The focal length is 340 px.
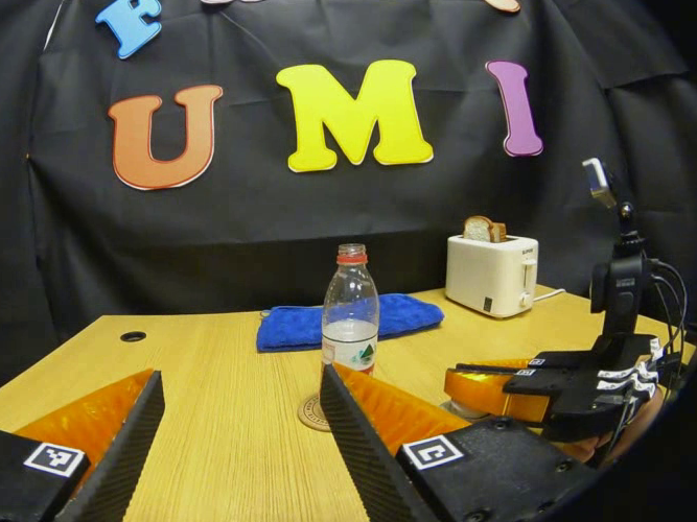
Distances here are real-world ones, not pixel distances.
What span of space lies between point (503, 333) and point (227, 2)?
111.1cm

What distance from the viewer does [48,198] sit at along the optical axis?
538 mm

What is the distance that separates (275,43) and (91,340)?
881 millimetres

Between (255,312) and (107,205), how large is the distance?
449mm

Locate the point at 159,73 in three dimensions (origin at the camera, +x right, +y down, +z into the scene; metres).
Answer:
(-0.436, -0.539, 0.600)

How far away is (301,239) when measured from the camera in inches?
27.62

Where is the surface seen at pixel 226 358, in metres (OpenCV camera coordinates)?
(-0.184, 0.181, 0.481)

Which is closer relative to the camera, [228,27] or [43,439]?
[43,439]

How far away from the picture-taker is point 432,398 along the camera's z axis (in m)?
0.38

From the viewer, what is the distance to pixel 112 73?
1.852ft

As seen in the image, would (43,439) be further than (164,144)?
No

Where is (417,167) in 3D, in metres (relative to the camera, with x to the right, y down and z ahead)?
(0.171, -0.237, 0.738)

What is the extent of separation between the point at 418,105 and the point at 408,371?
0.66m

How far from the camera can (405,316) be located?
0.60m

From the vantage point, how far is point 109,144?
58.2 centimetres

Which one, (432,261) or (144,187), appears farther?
(432,261)

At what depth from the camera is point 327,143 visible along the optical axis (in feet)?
2.28

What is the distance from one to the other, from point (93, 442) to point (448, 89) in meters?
0.93

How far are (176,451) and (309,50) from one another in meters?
0.91

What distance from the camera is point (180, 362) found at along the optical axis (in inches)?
17.55

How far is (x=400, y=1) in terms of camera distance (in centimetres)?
68.3
